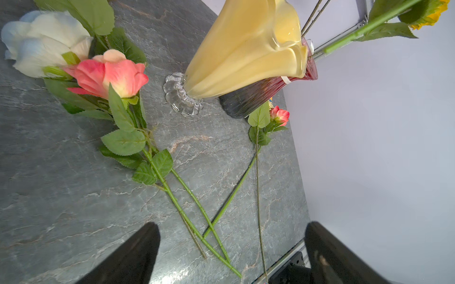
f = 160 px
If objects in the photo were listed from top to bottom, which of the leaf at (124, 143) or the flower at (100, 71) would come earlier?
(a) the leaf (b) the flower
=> (b) the flower
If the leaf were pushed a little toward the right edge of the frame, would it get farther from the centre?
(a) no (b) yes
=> (a) no
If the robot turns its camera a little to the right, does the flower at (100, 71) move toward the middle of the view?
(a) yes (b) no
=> (b) no
